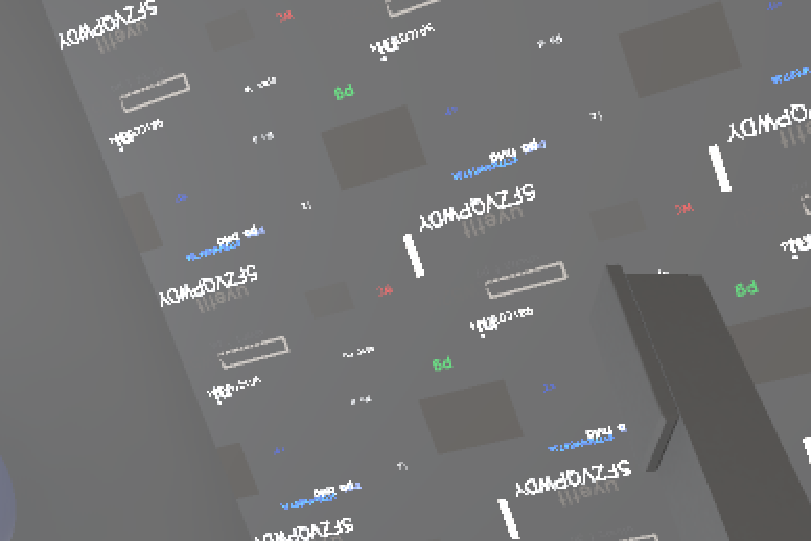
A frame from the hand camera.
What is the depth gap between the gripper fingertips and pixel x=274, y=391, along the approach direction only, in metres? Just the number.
0.041
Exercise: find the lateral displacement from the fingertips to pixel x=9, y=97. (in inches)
left by 2.0
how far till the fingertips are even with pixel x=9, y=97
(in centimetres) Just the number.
8.7
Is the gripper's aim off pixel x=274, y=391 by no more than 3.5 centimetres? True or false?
false
